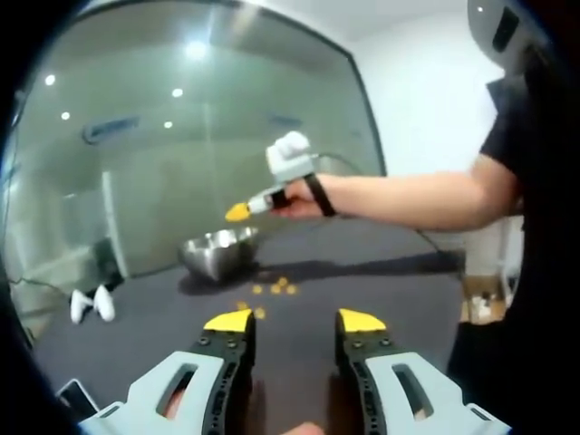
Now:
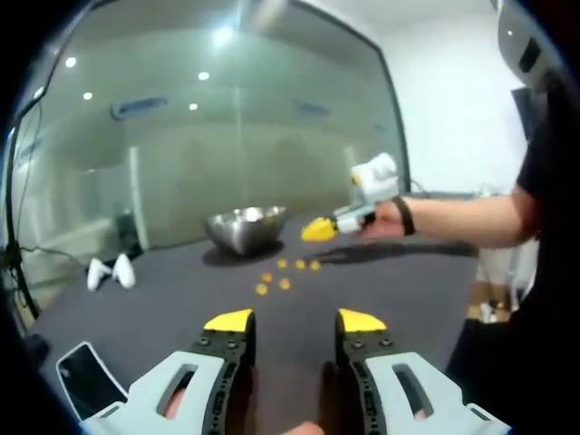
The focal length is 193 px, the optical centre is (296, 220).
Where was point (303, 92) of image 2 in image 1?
[274, 105]
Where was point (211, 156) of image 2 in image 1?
[184, 177]
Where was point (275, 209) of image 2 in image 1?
[248, 231]
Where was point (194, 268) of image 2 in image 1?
[171, 297]
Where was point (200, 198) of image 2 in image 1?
[175, 220]
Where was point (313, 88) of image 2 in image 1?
[284, 99]
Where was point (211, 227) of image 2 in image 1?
[184, 254]
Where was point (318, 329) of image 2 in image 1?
[295, 361]
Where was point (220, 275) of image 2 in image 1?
[197, 303]
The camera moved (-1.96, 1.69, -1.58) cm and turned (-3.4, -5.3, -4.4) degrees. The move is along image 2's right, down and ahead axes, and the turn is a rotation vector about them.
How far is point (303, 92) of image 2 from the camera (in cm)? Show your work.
In image 1: (274, 105)
Lens distortion: too large to triangulate
Estimated depth: about 80.1 cm
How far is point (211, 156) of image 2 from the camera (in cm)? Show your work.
In image 1: (184, 177)
Lens distortion: too large to triangulate
Estimated depth: about 63.1 cm
